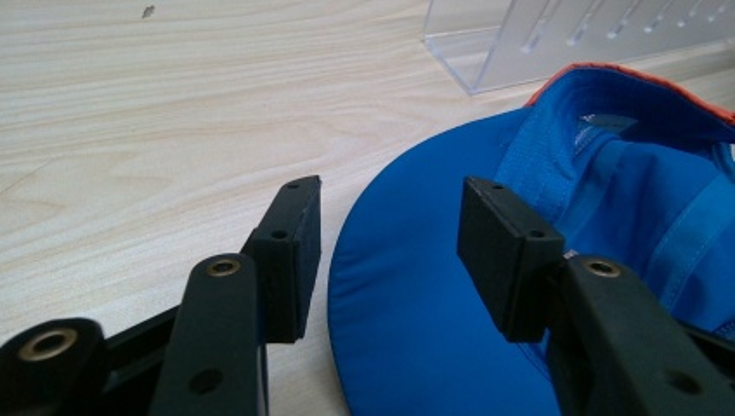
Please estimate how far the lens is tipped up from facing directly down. About 36°.
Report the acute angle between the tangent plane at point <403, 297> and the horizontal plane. About 29°.
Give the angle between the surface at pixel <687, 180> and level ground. About 21°.
